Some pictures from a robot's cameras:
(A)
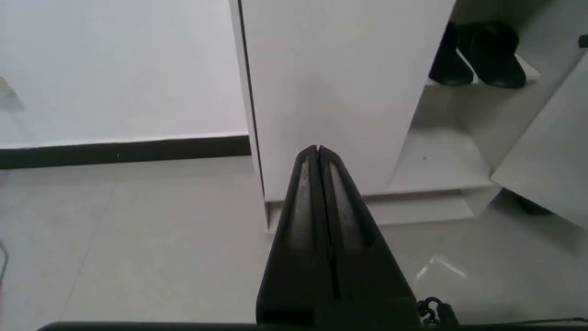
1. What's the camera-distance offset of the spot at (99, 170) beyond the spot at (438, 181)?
around 188 mm
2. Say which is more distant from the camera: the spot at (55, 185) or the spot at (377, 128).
the spot at (55, 185)
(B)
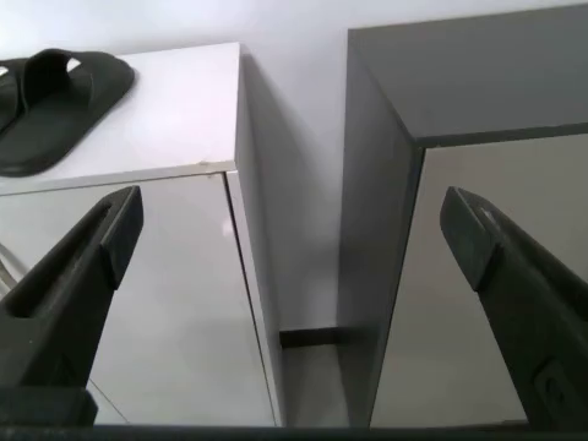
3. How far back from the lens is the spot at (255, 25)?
around 596 mm
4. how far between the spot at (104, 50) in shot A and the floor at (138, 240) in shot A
around 441 mm
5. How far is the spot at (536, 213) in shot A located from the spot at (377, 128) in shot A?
around 605 mm
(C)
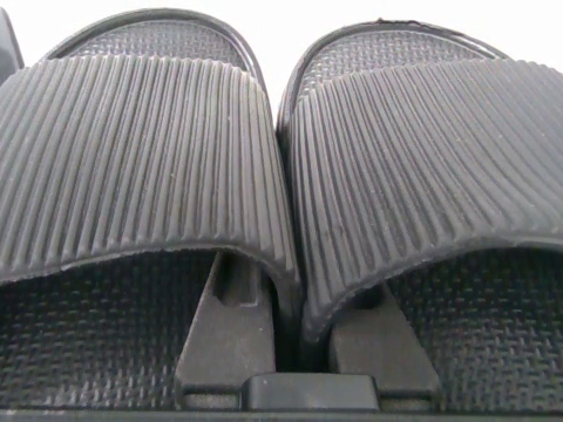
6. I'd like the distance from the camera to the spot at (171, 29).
around 126 mm
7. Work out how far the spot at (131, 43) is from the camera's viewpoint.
around 121 mm
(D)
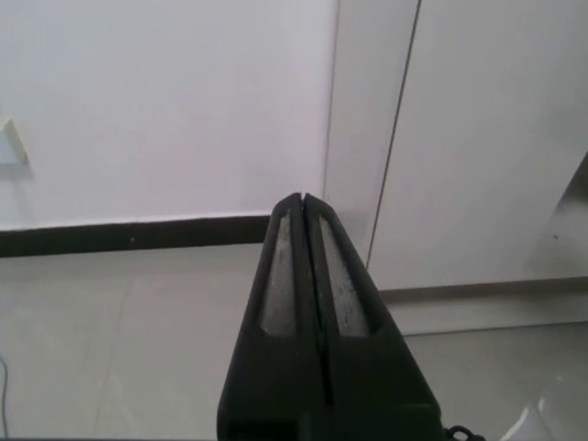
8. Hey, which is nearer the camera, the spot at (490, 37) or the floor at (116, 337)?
the spot at (490, 37)
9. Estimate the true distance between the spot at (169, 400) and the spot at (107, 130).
around 486 mm
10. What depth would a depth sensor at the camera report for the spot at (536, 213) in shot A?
around 783 mm
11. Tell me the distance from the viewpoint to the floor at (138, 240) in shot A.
around 724 mm
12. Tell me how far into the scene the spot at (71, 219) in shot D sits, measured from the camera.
around 830 mm
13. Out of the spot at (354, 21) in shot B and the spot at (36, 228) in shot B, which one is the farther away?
the spot at (354, 21) in shot B
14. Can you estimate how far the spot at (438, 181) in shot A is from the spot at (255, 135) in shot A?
around 430 mm
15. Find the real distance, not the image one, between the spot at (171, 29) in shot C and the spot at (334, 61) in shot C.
around 56 mm
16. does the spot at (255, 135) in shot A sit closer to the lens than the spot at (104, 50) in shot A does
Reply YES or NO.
YES
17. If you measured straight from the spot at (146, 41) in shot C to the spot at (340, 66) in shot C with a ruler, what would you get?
around 64 mm
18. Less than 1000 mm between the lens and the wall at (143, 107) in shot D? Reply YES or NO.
YES
